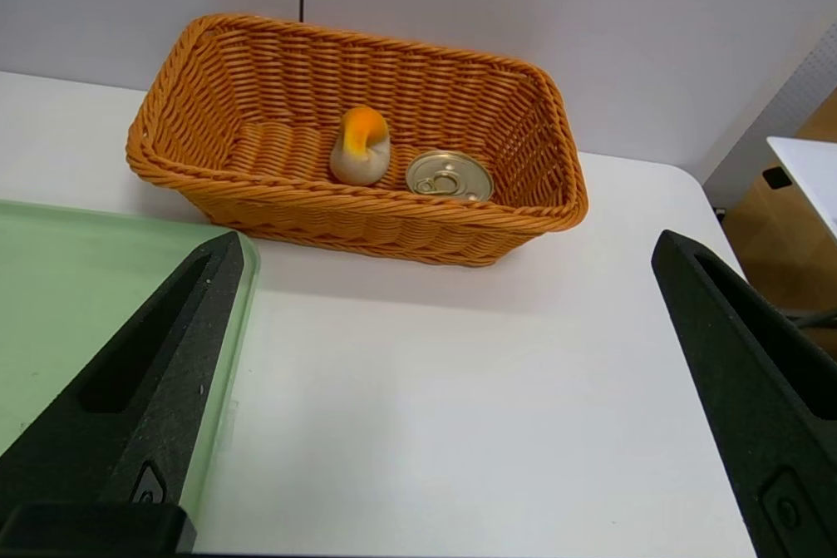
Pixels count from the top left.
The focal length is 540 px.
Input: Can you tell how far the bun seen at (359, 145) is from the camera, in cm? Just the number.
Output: 41.2
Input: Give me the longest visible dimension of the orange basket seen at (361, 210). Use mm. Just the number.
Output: 298
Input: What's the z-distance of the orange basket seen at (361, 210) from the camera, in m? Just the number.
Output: 0.329
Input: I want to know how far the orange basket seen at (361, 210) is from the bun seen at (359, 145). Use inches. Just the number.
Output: 4.0
